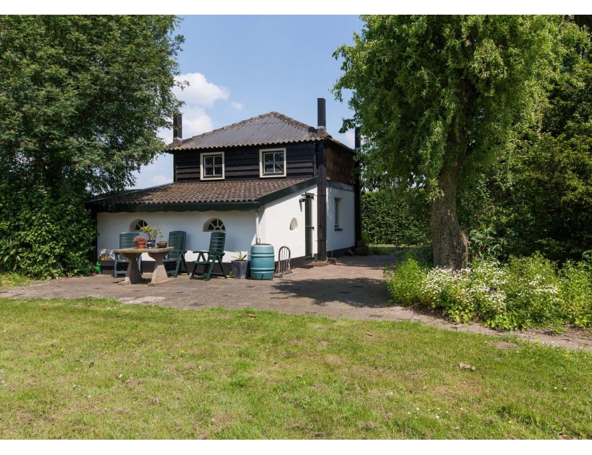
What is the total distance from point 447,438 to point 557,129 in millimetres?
9313

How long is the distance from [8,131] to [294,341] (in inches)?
384

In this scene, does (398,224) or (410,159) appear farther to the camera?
(398,224)

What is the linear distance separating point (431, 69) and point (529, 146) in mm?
3529

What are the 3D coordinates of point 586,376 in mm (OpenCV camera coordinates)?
(2783, 1423, 4168)

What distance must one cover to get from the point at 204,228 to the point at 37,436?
10.0 meters

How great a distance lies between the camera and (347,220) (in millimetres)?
18969

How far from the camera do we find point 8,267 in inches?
468

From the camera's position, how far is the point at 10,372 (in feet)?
14.3

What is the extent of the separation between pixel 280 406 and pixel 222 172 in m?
13.9

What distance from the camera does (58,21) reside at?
1143 cm

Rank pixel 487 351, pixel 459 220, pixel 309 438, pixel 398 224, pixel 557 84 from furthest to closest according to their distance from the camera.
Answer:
pixel 398 224, pixel 557 84, pixel 459 220, pixel 487 351, pixel 309 438

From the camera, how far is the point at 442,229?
7836 millimetres

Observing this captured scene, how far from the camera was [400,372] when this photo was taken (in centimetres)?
430

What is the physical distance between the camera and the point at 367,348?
16.6 ft

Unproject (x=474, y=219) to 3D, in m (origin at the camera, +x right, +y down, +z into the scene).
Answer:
(3.66, -0.16, 8.92)

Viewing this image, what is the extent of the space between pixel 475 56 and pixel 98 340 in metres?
6.64

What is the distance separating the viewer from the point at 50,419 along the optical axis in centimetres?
334

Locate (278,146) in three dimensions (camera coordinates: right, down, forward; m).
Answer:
(-0.63, -2.96, 15.85)

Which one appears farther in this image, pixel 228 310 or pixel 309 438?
pixel 228 310

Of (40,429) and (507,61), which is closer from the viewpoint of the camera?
(40,429)

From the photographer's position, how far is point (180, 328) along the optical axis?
6.11 meters

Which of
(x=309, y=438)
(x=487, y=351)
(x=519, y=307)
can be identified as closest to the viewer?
(x=309, y=438)
